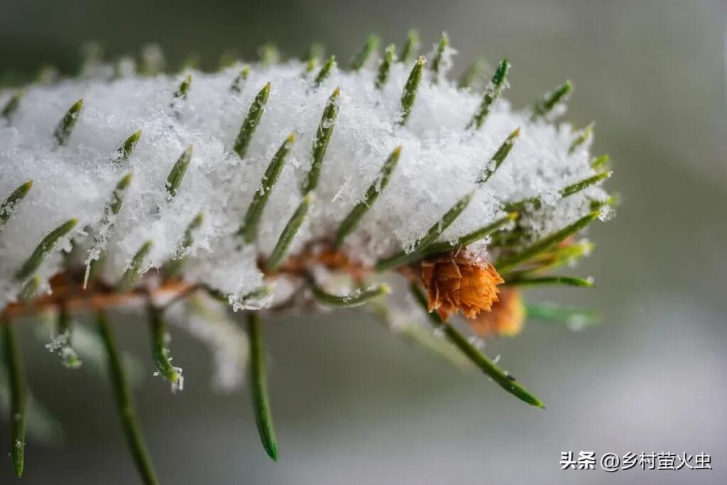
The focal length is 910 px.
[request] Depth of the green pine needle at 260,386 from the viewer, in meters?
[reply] 0.072 m.
